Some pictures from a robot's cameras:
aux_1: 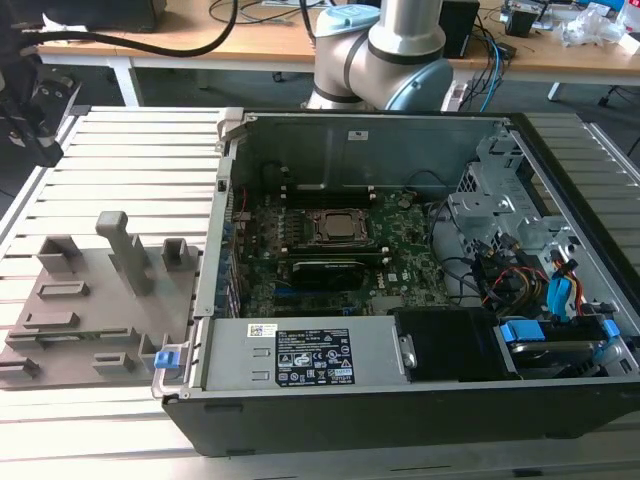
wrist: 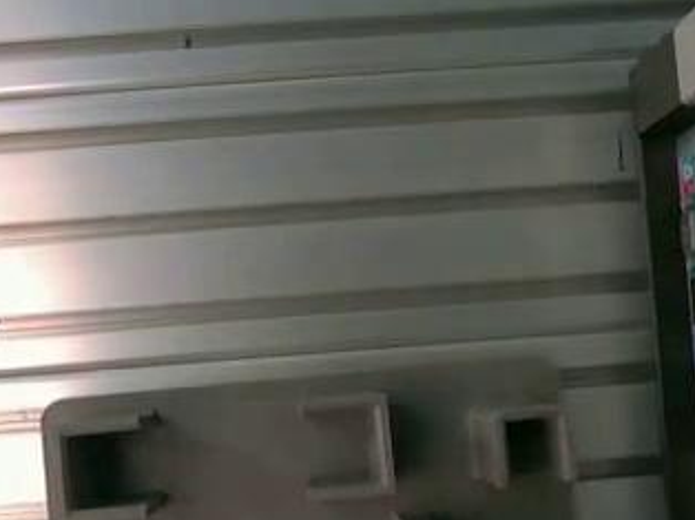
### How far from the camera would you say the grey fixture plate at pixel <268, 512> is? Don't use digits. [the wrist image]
Thirty-five centimetres

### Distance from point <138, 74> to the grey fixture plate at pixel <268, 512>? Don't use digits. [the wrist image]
Nineteen centimetres

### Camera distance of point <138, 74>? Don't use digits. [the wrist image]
Thirty-eight centimetres

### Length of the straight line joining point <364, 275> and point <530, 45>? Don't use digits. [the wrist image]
Twelve centimetres

